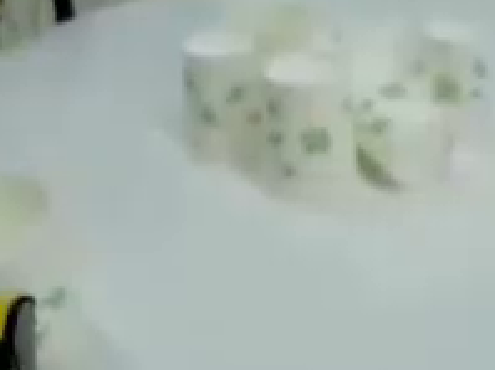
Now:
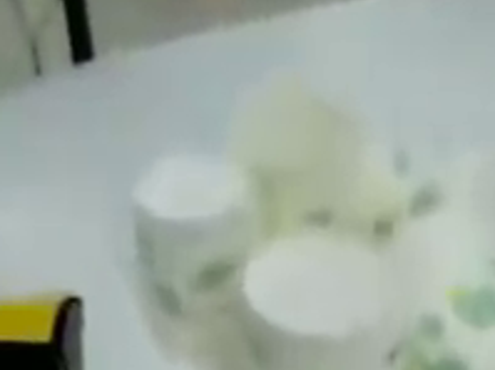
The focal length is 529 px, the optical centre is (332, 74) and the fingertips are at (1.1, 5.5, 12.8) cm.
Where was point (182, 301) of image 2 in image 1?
[217, 113]
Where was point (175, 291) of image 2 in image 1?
[212, 107]
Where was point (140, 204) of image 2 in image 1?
[189, 53]
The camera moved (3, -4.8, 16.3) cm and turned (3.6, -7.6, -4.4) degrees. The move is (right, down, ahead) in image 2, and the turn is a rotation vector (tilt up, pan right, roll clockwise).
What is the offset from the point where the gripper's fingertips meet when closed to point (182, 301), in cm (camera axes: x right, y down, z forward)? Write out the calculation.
Same point in image 1: (217, 113)
Lens distortion: too large to triangulate
Depth ≈ 20.0 cm
Right of the camera ≈ -6.2 cm
Down from the camera ≈ 9.5 cm
From the fingertips = (right, down, depth) − fingertips = (-6.2, 9.5, 20.0) − (1.1, 5.5, 12.8) = (-7.3, 4.0, 7.2) cm
Would the fingertips close on that exact spot? no
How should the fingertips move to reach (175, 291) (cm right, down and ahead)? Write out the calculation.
Same point in image 1: (212, 107)
Lens distortion: too large to triangulate
Depth ≈ 19.9 cm
Right of the camera ≈ -6.5 cm
Down from the camera ≈ 9.0 cm
From the fingertips = (right, down, depth) − fingertips = (-6.5, 9.0, 19.9) − (1.1, 5.5, 12.8) = (-7.6, 3.5, 7.1) cm
Would the fingertips close on that exact spot? no
